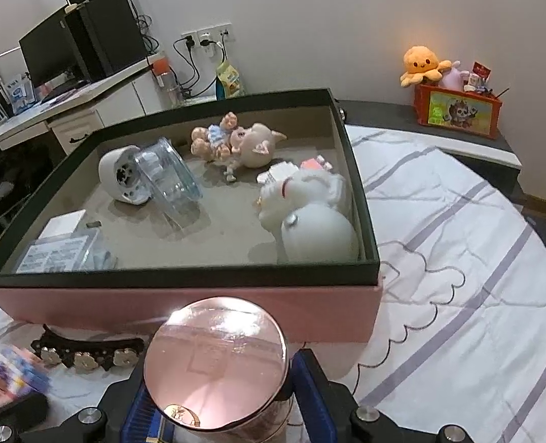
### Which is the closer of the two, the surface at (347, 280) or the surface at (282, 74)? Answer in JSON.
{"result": "surface at (347, 280)"}

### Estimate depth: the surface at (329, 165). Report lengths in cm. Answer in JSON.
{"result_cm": 22.3}

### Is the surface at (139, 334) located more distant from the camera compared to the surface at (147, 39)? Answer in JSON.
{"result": false}

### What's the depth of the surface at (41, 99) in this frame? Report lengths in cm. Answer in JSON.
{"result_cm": 151.1}

